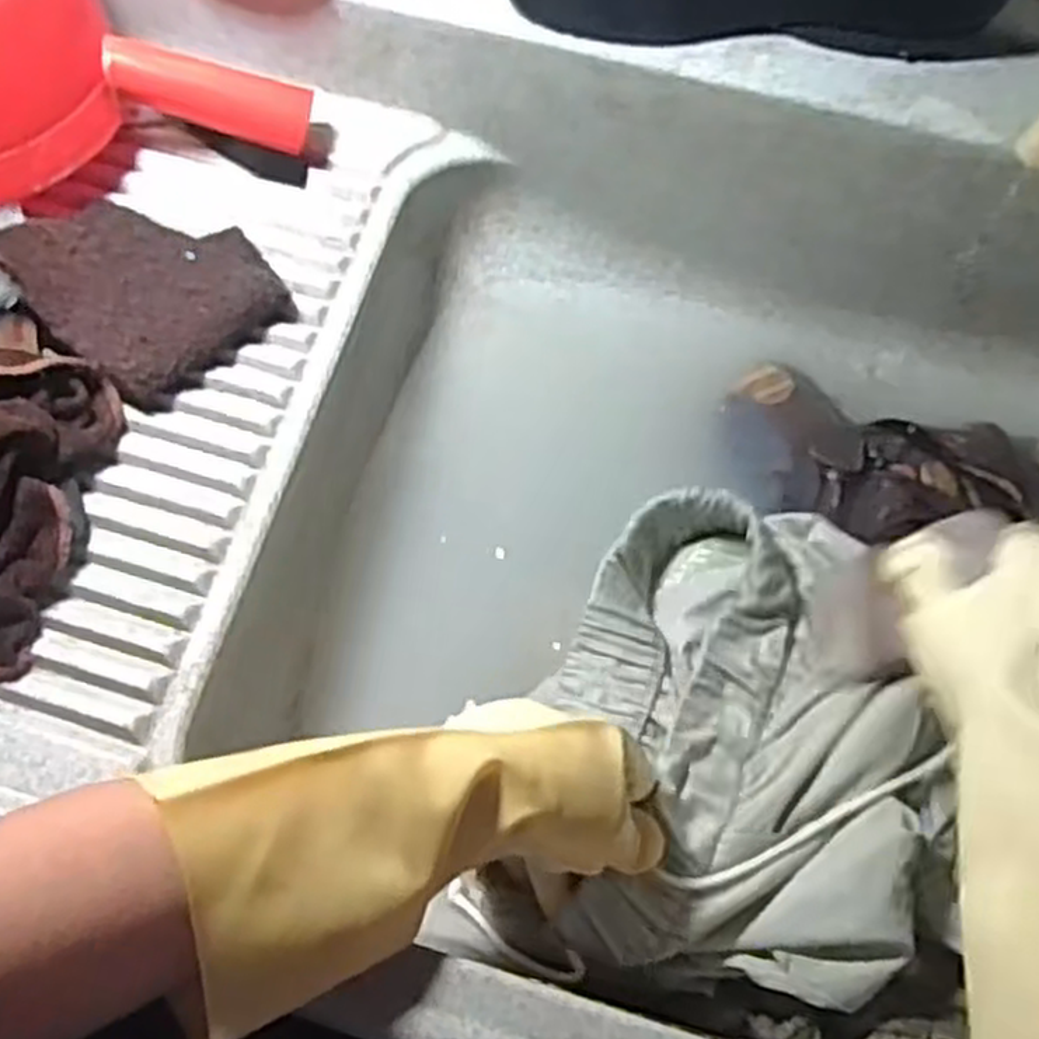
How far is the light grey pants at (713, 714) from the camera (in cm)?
52.8
